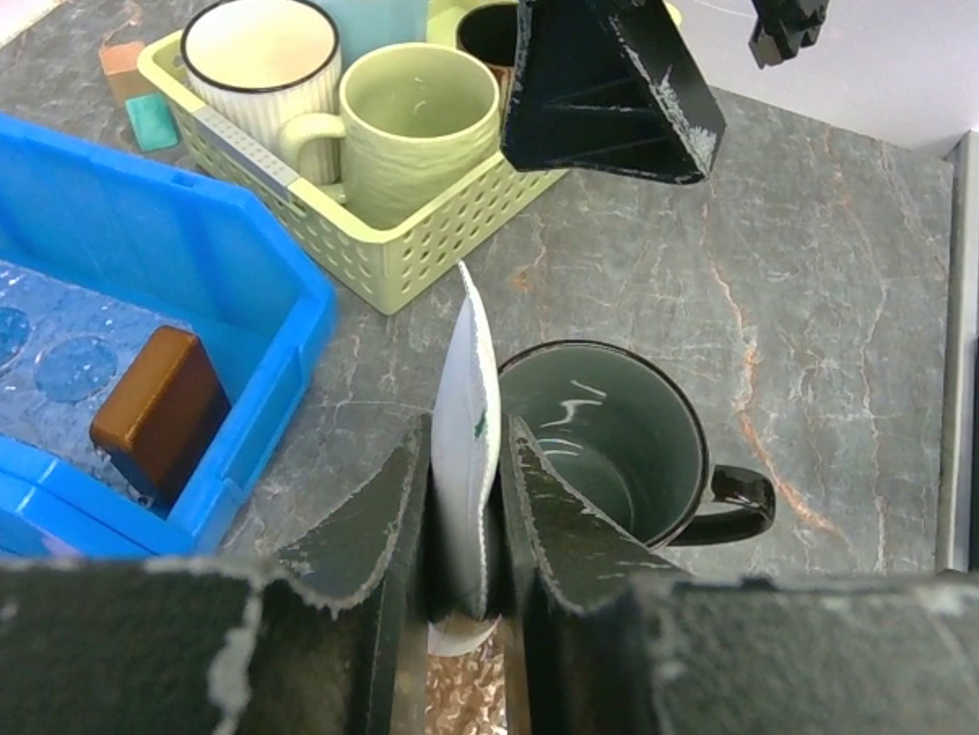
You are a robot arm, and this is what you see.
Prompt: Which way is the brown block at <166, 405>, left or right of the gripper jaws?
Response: Going by the photo, left.

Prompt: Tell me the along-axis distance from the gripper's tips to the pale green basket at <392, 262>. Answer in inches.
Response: 7.5 in in the pointing direction.

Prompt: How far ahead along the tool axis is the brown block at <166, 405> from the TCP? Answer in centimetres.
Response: About 9.4 cm.

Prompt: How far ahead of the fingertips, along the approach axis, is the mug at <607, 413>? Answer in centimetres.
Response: I'd say 9.4 cm.

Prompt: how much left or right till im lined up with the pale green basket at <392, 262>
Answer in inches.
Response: My estimate is 1.6 in to the left.

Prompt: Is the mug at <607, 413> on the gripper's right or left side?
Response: Right, no doubt.

